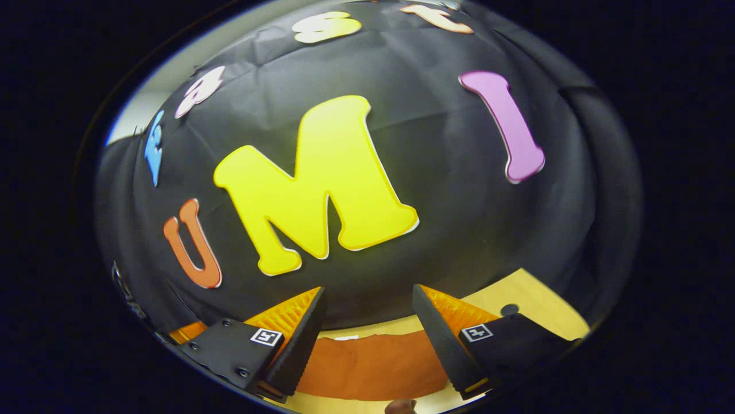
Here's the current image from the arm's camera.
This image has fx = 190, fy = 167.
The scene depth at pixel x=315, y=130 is 25 centimeters.
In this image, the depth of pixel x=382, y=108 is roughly 24 centimeters.
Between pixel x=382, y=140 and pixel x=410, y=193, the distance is 10 centimeters.
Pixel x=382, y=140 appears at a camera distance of 25 centimeters.
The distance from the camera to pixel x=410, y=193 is 27 centimeters.
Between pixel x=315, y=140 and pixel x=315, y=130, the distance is 2 centimeters.
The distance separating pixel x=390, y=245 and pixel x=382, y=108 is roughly 25 centimeters.
